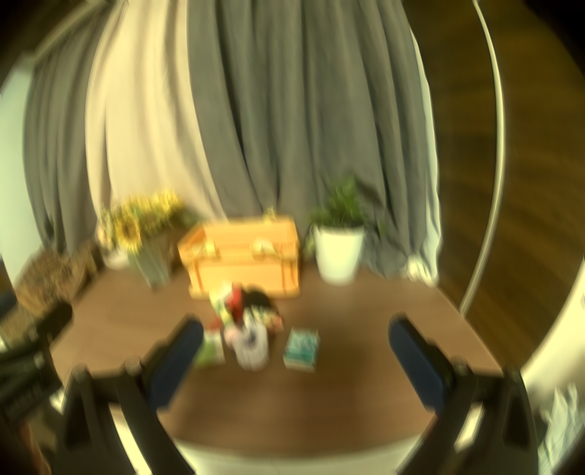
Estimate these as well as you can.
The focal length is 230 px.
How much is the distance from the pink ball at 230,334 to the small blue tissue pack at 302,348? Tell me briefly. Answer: 5.3 in
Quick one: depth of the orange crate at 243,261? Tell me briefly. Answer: About 20.1 in.
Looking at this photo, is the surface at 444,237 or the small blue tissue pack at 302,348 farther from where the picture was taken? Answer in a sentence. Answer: My answer is the surface at 444,237.
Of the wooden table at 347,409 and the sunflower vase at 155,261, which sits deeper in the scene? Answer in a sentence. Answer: The sunflower vase sits farther back.
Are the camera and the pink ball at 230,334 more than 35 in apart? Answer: nope
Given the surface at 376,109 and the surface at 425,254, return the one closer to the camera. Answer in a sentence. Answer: The surface at 376,109 is nearer.
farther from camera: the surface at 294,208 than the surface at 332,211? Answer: yep
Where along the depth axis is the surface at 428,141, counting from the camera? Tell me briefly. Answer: About 19.0 in.
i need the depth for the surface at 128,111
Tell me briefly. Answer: Estimated at 18.0 in.
